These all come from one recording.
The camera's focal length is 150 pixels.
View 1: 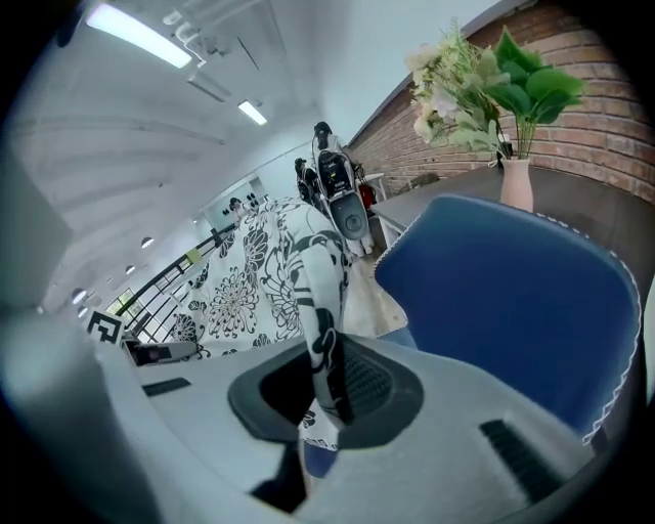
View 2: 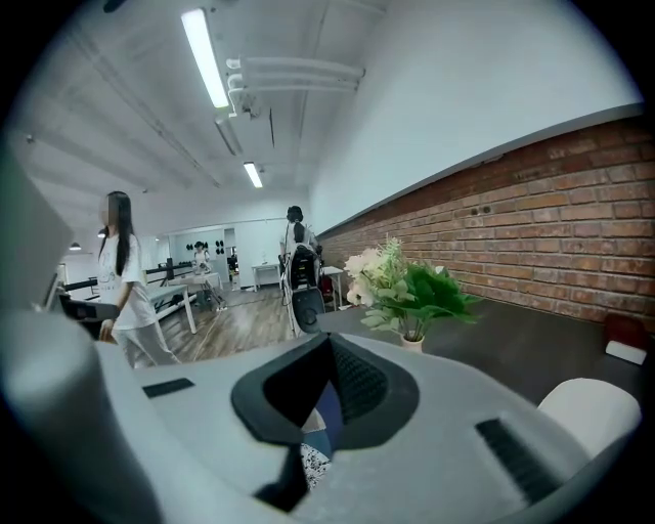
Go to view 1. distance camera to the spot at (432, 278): 0.23 metres
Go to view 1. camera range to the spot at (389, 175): 1.99 metres
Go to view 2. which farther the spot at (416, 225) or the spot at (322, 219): The spot at (322, 219)
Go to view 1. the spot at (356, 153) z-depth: 2.84 metres
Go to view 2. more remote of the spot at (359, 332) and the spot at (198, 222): The spot at (198, 222)
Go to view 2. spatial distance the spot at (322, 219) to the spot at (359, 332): 2.97 metres
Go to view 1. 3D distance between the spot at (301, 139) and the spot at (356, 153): 1.95 metres
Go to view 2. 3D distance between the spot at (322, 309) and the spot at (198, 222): 5.03 metres
